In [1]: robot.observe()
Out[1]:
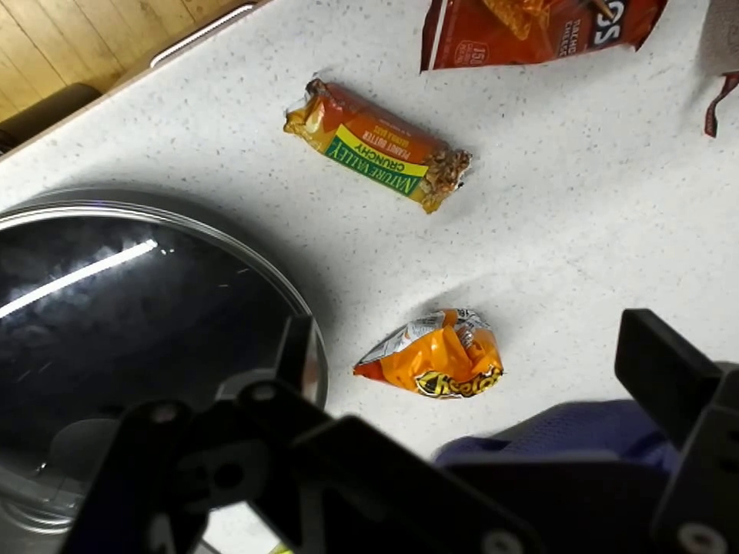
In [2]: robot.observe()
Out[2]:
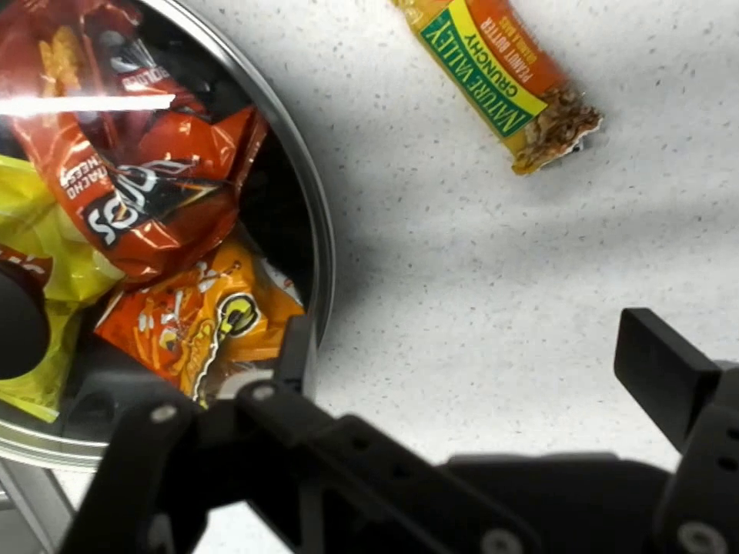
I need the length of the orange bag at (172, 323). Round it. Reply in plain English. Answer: About 9 centimeters.
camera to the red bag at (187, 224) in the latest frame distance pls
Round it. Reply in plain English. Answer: Estimated at 26 centimeters.
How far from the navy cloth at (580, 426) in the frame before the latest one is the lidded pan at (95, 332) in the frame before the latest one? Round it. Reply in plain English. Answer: The distance is about 43 centimeters.
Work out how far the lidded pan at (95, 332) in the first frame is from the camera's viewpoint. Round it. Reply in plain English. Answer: That's 40 centimeters.
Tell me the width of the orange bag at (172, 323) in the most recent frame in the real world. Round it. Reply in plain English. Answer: 6 centimeters or so.
